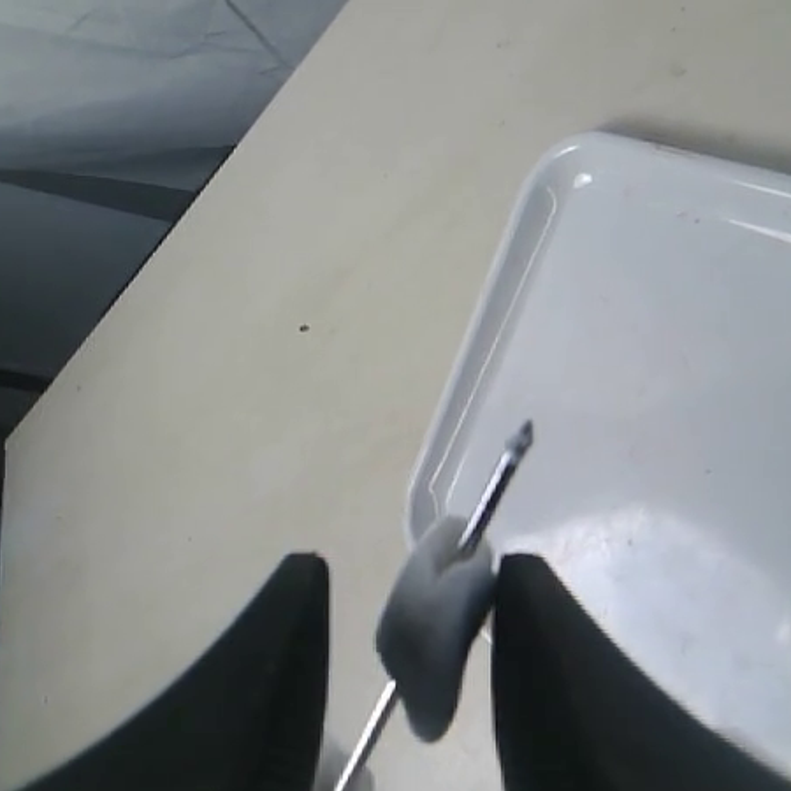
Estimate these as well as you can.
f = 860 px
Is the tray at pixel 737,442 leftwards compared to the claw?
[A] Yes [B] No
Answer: B
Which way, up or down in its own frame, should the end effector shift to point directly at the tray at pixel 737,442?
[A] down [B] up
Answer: A
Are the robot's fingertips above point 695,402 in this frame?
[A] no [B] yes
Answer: A
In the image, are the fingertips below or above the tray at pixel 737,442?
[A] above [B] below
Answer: B
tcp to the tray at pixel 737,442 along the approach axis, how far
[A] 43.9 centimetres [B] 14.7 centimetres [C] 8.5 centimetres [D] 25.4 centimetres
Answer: B
